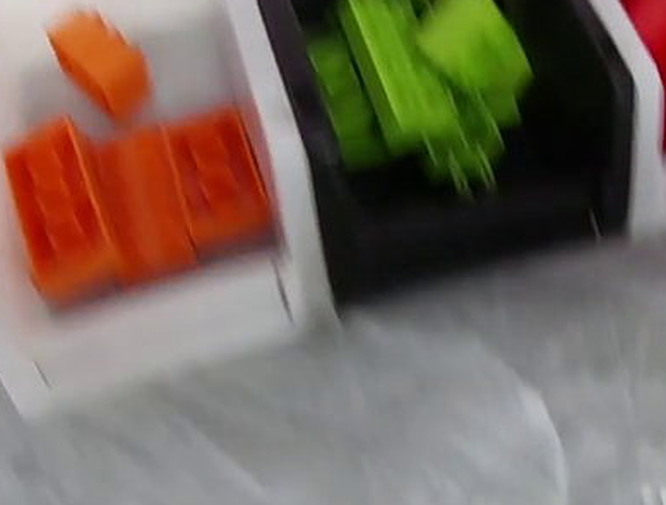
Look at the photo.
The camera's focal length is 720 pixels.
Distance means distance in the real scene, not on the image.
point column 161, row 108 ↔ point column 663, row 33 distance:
9 in.
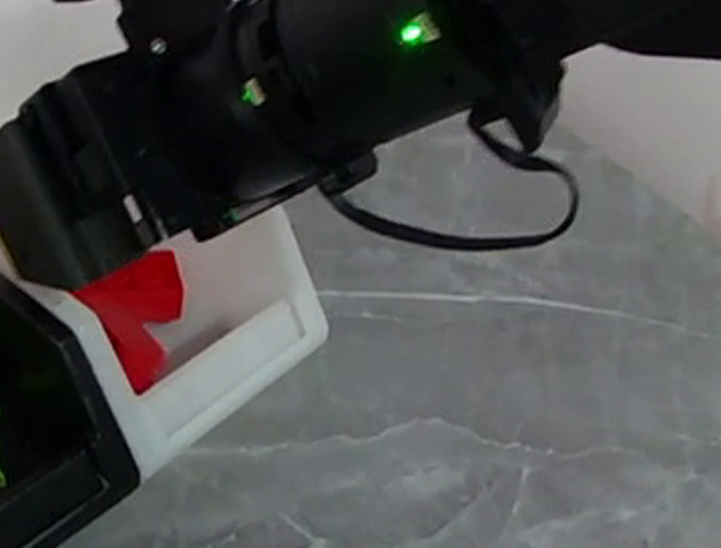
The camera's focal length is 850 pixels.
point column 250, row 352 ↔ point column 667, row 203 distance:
16 in.
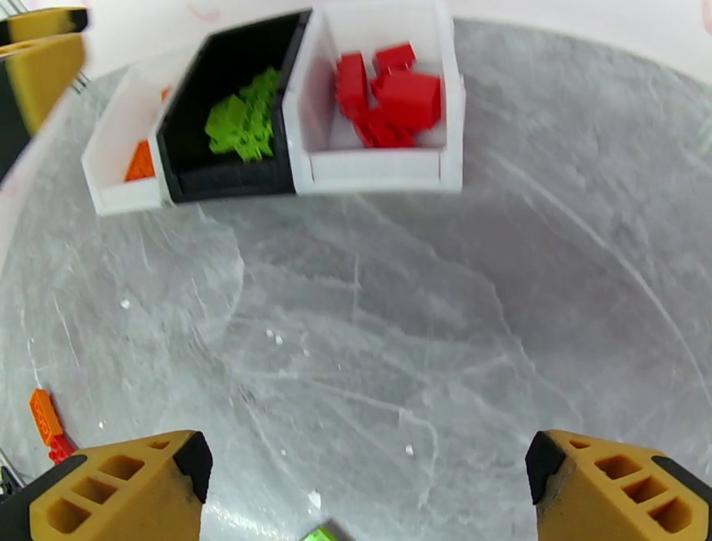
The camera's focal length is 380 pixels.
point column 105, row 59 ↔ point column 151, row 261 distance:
21 in.
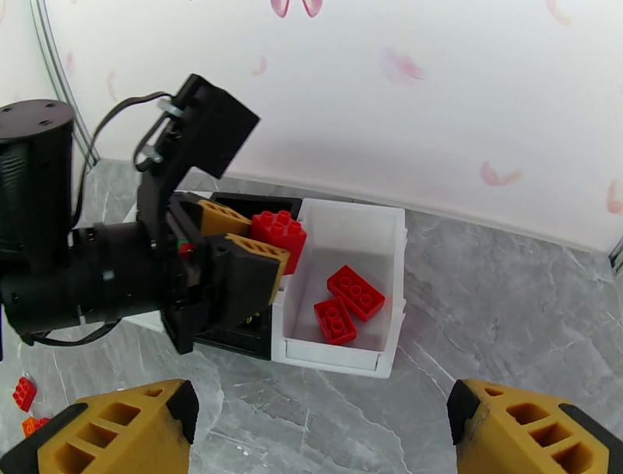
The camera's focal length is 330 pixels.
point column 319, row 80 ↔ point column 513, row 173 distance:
12 in.
